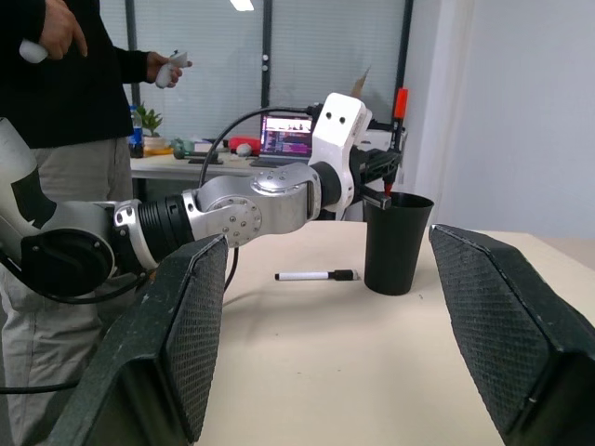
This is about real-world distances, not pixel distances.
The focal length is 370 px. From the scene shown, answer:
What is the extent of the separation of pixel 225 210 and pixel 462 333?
25.8 cm

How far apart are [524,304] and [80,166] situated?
100.5cm

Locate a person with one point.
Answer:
(65,102)

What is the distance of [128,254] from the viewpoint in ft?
1.023

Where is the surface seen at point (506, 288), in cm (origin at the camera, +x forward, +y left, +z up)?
(6.7, -4.0, -1.2)

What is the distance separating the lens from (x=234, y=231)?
33.1 centimetres

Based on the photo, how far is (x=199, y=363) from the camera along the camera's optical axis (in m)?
0.073

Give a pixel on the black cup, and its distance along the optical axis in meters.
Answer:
[396,242], 0.412 meters

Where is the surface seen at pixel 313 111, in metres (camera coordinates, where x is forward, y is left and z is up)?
(0.391, -0.023, 0.118)

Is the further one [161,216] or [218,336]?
[161,216]

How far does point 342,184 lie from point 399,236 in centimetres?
9.8

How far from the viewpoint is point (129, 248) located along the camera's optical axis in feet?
1.020

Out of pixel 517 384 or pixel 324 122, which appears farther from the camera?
pixel 324 122

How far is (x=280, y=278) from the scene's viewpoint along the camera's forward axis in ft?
1.531

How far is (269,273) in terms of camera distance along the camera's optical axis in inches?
19.07

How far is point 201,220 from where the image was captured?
31.8cm

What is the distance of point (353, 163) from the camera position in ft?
1.224

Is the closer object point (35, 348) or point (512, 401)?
point (512, 401)

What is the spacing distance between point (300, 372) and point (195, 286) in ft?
0.853
